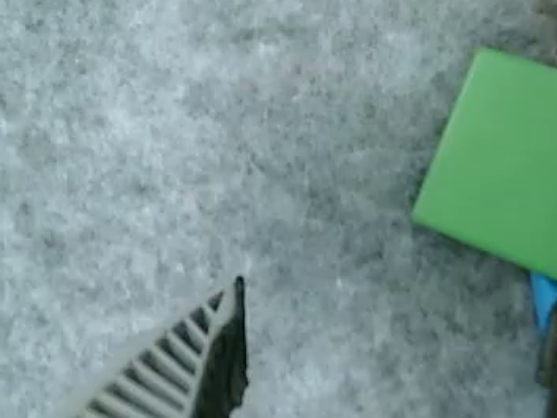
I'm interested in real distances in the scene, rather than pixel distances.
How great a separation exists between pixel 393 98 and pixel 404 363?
0.053 meters

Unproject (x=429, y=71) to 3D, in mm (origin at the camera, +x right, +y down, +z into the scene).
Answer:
(30, -27, 139)

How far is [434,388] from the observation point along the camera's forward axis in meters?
0.144

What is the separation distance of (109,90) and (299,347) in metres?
0.065

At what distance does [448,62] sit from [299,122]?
0.032m

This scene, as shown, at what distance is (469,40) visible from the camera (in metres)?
0.138

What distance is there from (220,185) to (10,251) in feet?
0.151

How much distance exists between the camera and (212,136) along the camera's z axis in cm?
14.5

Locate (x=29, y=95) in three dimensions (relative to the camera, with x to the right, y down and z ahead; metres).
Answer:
(-0.051, -0.023, 0.150)

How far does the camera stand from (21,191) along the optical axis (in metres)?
0.151

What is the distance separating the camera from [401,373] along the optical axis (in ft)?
0.475

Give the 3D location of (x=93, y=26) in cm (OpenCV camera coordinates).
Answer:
(-3.7, -3.7, 14.7)

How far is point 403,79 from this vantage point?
13.9cm

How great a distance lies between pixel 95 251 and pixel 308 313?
0.149ft

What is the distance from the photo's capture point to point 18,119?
0.493 ft

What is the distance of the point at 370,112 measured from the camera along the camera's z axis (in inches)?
5.53

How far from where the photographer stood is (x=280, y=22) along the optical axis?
14.1 centimetres

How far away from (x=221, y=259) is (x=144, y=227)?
0.017 metres
